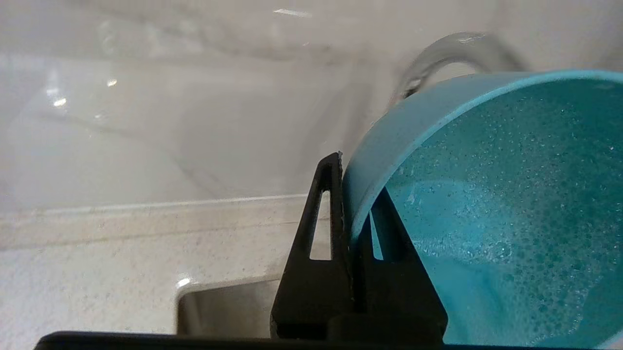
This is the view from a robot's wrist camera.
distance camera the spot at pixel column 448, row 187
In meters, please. about 0.158 m
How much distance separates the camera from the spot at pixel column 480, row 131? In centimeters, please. about 13.8 cm
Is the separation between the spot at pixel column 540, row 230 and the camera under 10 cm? no
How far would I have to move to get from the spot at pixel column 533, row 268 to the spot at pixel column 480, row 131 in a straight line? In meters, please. about 0.073 m
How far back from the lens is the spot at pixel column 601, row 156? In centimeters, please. about 12.7 cm
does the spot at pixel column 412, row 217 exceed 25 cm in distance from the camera no
